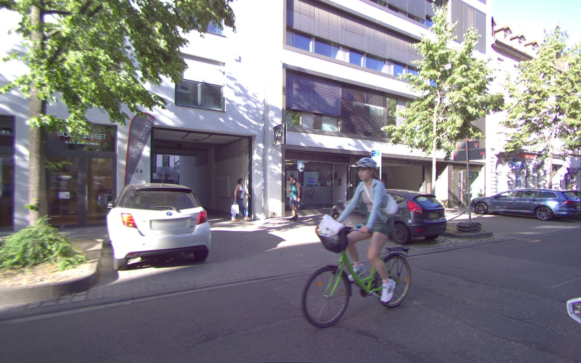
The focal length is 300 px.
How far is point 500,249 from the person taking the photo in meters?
7.36

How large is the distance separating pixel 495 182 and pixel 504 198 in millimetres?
10824

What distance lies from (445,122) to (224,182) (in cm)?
1103

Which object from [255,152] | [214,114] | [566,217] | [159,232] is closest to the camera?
[159,232]

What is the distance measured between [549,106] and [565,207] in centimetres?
540

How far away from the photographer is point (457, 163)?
20887mm

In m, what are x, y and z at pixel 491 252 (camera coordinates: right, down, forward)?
(4.70, 1.56, 7.03)

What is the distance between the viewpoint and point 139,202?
5216 mm

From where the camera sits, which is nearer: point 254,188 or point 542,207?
point 254,188

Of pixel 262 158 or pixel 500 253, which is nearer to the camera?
pixel 500 253

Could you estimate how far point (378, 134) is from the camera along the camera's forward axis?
16466 mm

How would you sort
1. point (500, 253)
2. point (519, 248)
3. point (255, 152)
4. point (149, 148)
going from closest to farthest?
point (500, 253) → point (519, 248) → point (149, 148) → point (255, 152)

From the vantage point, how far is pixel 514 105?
1639 cm

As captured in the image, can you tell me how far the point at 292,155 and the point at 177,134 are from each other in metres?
5.47

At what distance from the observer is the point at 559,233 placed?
9.82 m

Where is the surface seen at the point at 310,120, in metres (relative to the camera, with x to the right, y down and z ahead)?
(0.89, -2.99, 14.61)

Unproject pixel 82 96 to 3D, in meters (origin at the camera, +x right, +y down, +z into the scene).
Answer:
(-4.95, -1.96, 7.00)

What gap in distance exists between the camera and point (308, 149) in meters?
14.6

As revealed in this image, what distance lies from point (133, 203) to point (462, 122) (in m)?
11.2

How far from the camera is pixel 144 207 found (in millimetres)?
5269

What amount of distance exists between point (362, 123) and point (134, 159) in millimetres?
11323

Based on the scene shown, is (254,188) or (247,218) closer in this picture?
(247,218)

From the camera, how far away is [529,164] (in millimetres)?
26467
